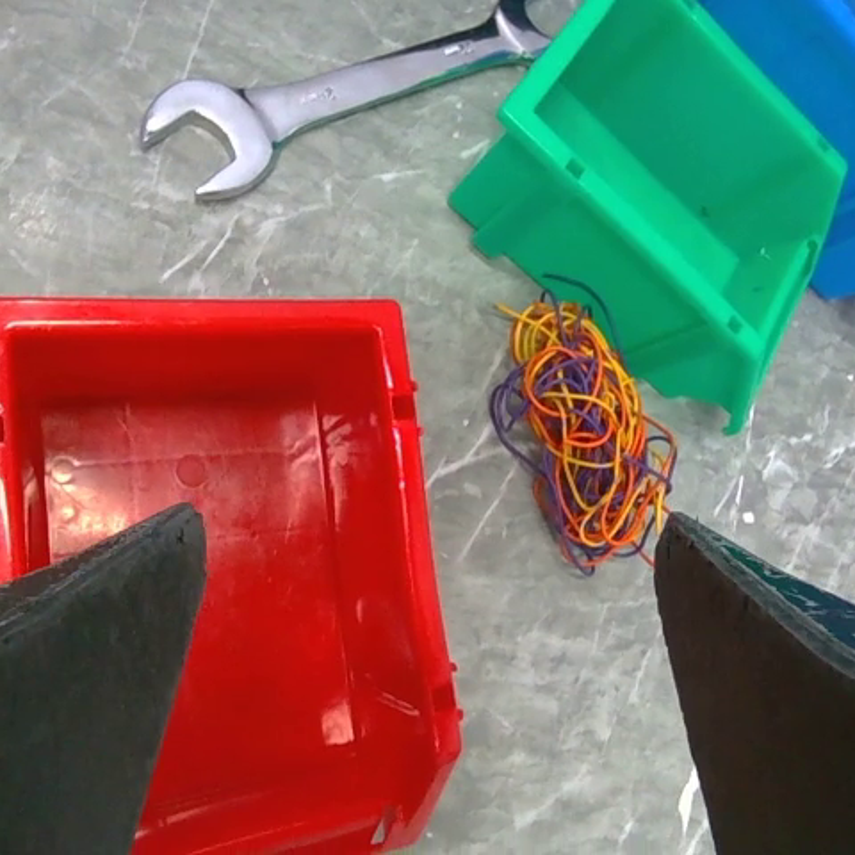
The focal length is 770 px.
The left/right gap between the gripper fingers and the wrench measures 3.2 in to the left.
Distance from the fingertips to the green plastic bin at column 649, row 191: 12.1 in.
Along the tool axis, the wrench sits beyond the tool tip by 8.3 in.
